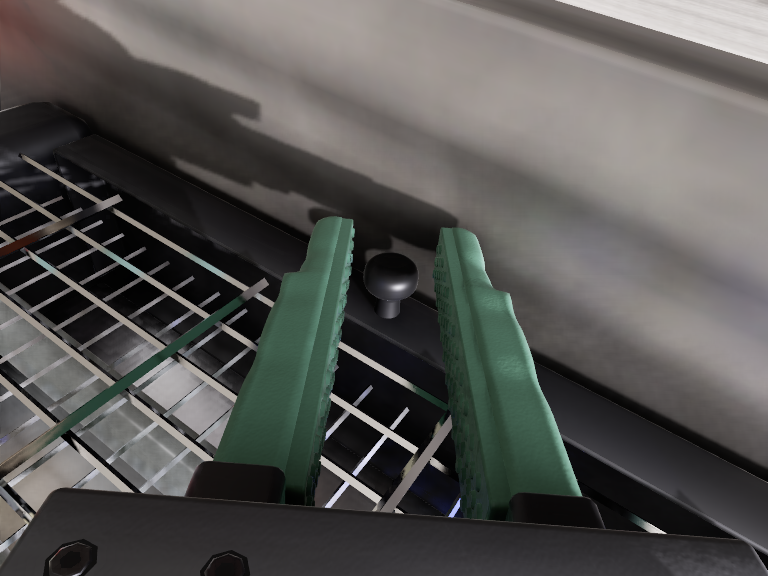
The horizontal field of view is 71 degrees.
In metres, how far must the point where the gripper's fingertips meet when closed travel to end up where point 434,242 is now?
0.020

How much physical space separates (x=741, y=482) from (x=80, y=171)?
29.3cm

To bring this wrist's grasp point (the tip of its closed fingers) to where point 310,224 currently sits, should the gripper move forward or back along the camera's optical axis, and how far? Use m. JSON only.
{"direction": "forward", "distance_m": 0.047}

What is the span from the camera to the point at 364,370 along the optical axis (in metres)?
0.230

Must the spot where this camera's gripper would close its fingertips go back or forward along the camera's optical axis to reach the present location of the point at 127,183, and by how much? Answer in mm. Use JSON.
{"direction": "forward", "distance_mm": 64}

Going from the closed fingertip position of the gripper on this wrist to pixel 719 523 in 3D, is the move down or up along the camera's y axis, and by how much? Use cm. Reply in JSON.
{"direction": "down", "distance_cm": 7.3}

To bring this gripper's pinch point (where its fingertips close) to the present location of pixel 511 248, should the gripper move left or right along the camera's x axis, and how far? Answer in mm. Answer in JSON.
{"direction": "right", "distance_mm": 36}

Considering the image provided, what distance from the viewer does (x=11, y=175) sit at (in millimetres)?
242

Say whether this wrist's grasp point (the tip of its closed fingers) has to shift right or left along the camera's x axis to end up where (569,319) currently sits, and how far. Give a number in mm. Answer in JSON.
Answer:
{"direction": "right", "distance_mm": 54}

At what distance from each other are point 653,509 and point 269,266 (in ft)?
0.505

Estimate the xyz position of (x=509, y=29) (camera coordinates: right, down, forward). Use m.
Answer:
(0.031, -0.063, 0.132)

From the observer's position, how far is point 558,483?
0.081 metres

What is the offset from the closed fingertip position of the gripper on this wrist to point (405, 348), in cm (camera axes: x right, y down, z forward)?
(0.4, 3.2, 0.8)

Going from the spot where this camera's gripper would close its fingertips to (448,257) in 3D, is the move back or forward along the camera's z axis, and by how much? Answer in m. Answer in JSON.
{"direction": "back", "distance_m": 0.022}

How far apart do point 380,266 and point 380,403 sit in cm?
8.5

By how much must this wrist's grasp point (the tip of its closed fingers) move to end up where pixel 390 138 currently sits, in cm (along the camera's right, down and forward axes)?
(-0.1, -3.4, 0.2)

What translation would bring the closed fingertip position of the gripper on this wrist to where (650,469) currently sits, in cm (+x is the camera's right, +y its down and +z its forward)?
(7.0, 6.3, -1.9)

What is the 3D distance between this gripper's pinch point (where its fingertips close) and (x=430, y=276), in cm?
2.8

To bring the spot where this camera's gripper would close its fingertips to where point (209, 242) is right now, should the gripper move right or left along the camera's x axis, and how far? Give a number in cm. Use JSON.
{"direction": "left", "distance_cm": 8.3}

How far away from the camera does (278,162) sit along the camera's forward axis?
20.6cm
